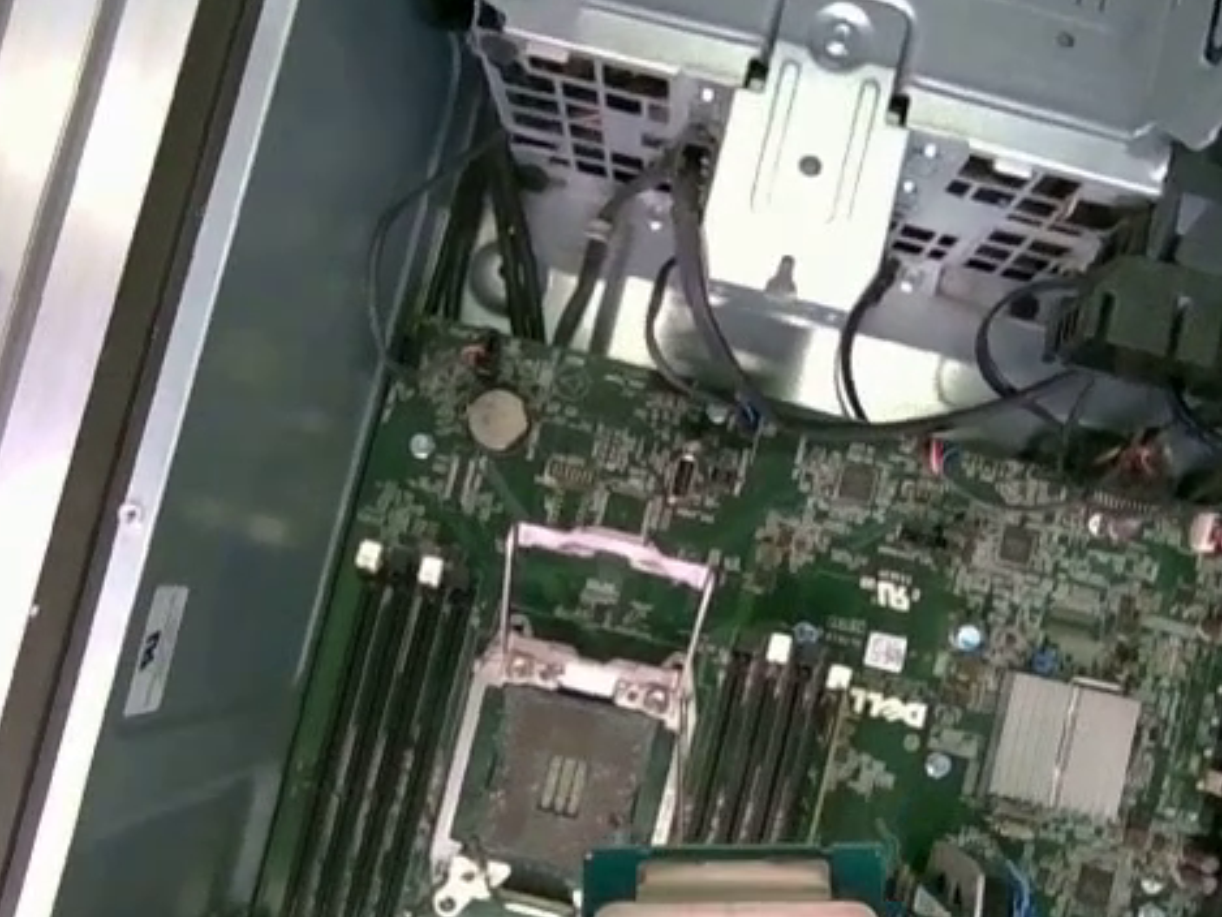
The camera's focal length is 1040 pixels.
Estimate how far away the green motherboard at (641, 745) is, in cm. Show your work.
True size ≈ 30.7 cm
Edges: (312, 676), (1212, 865)
Size in the image = √((1212 - 312)² + (865 - 676)²) = 920 px
Distance from the camera = focal length · true size / size in the image = 1040 · 30.7 / 920 = 34.7 cm
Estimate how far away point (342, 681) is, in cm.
34.2
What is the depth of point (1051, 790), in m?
0.339
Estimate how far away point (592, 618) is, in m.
0.348
